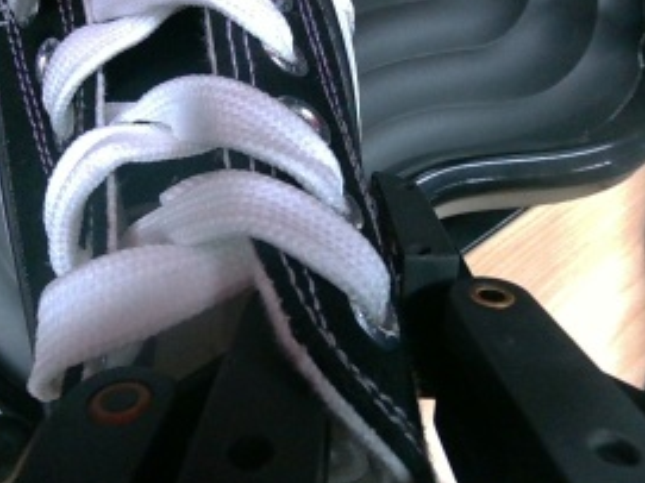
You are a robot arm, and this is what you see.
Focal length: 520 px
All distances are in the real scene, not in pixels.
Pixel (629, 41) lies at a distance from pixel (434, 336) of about 17.5 centimeters.
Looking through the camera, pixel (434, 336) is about 8.4 centimeters away.
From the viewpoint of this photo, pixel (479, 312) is 7.5 centimeters away.
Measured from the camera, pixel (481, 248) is 28.0 centimeters away.
